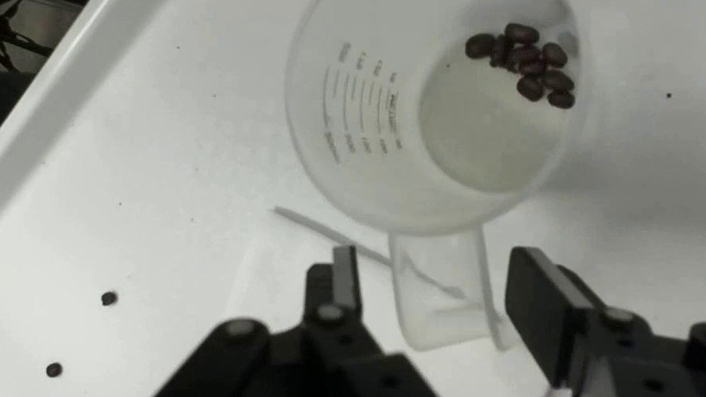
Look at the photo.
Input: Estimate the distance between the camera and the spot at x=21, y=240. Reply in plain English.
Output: The distance from the camera to the spot at x=21, y=240 comes out to 36.9 centimeters.
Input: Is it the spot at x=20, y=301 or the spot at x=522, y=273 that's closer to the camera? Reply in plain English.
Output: Of the spot at x=20, y=301 and the spot at x=522, y=273, the shallower in depth is the spot at x=522, y=273.
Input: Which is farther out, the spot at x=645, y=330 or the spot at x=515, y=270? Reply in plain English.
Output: Of the spot at x=645, y=330 and the spot at x=515, y=270, the one farther from the camera is the spot at x=515, y=270.
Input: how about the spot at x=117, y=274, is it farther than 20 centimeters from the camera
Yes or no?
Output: yes
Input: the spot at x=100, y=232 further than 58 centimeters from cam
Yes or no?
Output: no
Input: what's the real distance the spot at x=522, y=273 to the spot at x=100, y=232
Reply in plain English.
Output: The spot at x=522, y=273 and the spot at x=100, y=232 sit about 26.3 centimeters from each other.
